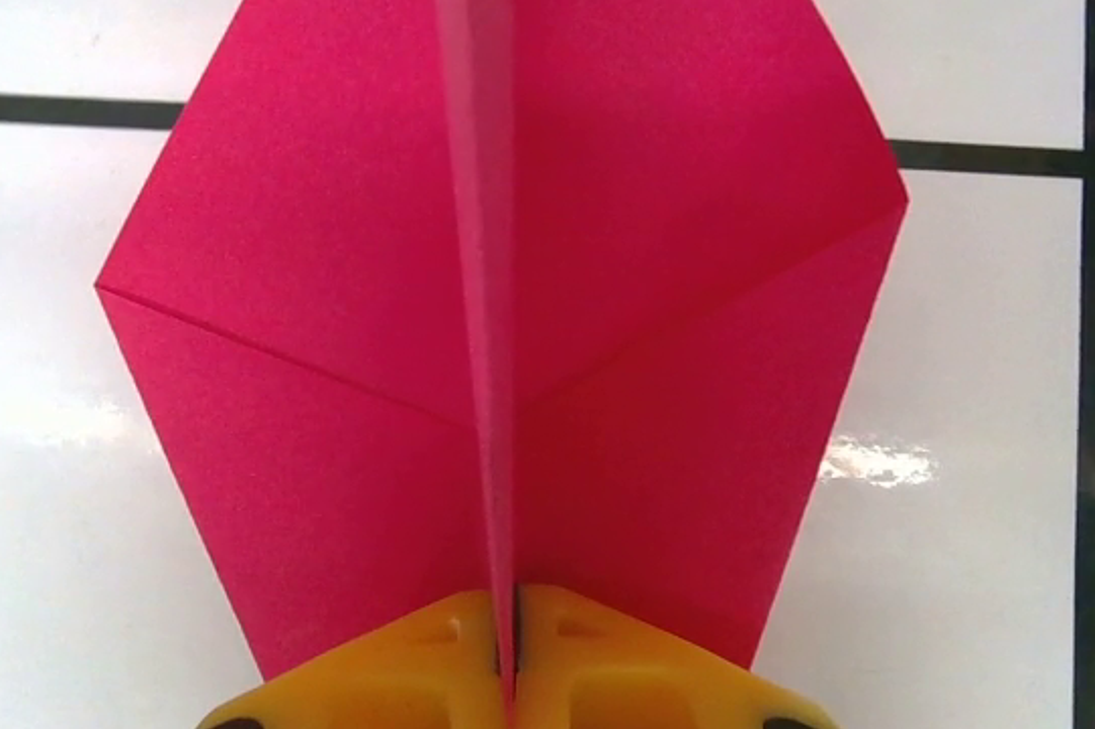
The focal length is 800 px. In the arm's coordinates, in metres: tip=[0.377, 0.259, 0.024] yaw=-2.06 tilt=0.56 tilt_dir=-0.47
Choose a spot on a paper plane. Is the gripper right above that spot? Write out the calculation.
Paper plane: pixel (492, 252)
Spot straight below the gripper: (509, 610)
Offset right in the image ~ -0.001 m
Offset up in the image ~ 0.047 m
Image right, in the arm's axes = (cos(yaw), sin(yaw)) = (cos(-2.06), sin(-2.06)) = (-0.470, -0.883)
Image up, in the arm's axes = (-sin(yaw), cos(yaw)) = (0.883, -0.470)
Move = offset right * image right + offset up * image up = -0.001 * (-0.470, -0.883) + 0.047 * (0.883, -0.470) = (0.042, -0.021) m
Target = tip + move = (0.377, 0.259) + (0.042, -0.021) = (0.419, 0.238) m
Length of the move = sqrt(0.042**2 + (-0.021)**2) = 0.047 m
Lined up (within 0.02 m)? 0.047 >= 0.02, so no
